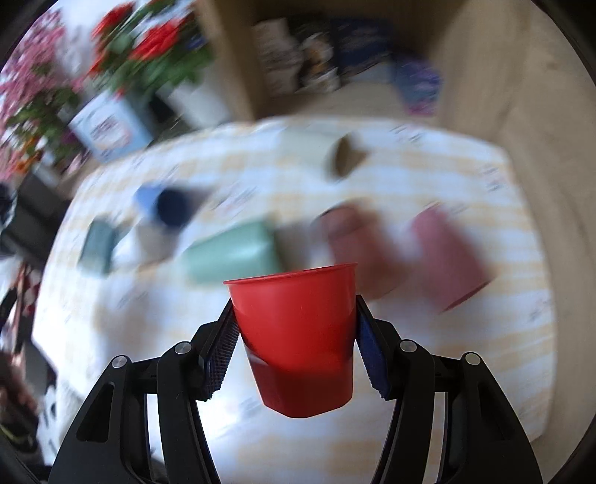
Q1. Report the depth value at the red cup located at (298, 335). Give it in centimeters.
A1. 8.3 cm

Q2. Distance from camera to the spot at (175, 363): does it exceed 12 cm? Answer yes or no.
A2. no

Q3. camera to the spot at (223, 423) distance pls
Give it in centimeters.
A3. 19.7 cm

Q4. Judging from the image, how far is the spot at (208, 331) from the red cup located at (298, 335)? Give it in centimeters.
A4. 3.7 cm

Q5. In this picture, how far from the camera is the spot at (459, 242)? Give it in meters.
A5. 0.188 m

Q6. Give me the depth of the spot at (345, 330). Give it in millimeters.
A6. 90 mm

